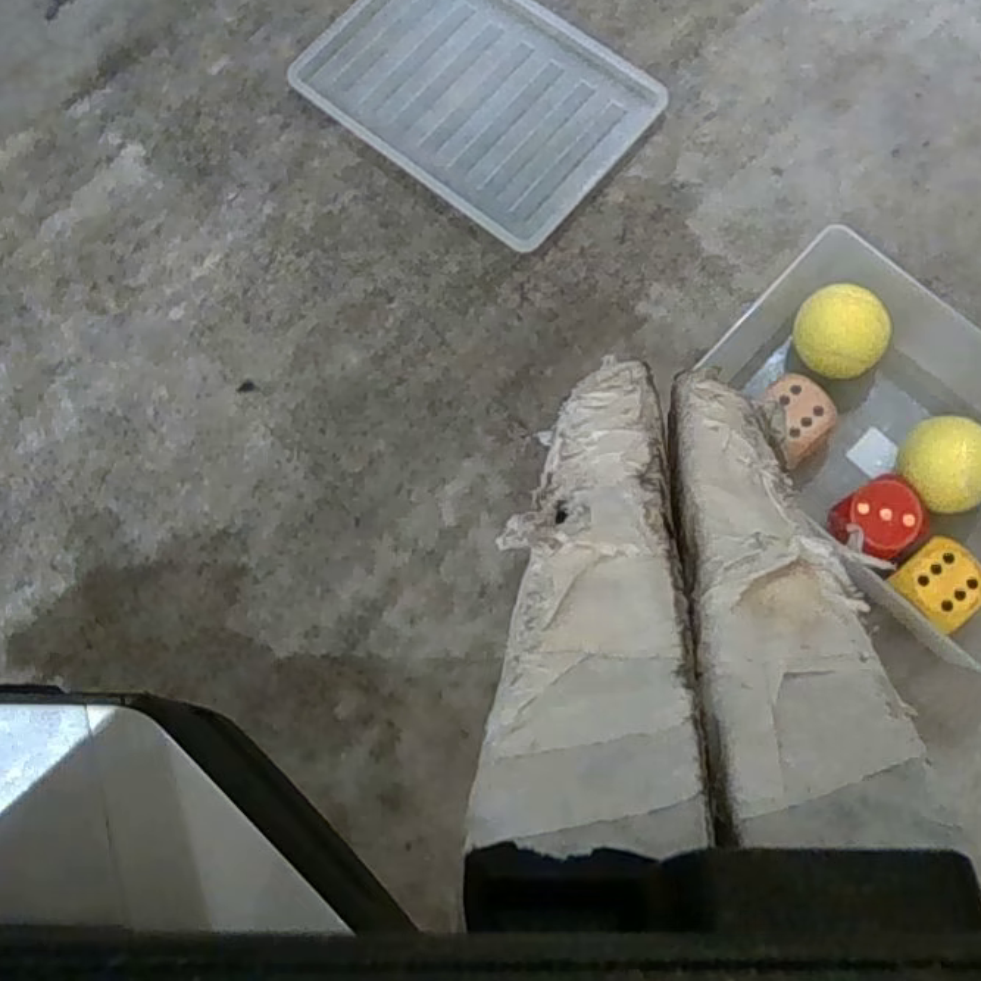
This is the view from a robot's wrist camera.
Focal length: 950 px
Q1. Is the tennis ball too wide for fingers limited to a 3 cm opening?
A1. yep

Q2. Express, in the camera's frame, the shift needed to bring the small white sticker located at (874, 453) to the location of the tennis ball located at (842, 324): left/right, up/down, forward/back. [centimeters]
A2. left 3.2, up 8.6, back 3.2

